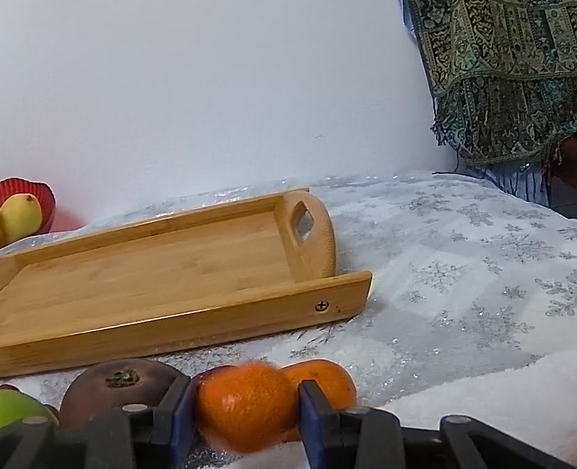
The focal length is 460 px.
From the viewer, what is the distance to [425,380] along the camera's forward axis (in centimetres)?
21.4

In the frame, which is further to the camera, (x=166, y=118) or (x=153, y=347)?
(x=166, y=118)

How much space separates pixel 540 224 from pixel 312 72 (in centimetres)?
53.0

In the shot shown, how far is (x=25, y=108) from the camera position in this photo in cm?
76.3

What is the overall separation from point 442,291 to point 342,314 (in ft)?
0.244

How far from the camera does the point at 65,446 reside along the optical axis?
7.5 centimetres

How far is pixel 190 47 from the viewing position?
769 mm

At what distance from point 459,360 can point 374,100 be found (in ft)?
2.226

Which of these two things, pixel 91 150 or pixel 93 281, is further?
pixel 91 150

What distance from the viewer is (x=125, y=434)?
3.06 inches

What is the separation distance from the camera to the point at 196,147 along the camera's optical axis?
0.819 metres

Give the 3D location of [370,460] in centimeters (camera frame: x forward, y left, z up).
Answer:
(7.4, -1.5, -3.9)

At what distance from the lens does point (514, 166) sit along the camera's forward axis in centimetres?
70.5

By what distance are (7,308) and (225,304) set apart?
25.3 cm

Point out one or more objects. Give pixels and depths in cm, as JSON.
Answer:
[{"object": "white towel", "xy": [561, 376], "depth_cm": 15.2}, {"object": "blurred mandarin", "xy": [246, 413], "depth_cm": 11.5}]

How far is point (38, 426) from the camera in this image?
0.249 ft

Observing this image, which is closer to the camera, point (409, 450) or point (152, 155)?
point (409, 450)

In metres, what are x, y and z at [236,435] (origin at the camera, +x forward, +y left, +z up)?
(0.114, 0.013, -0.053)
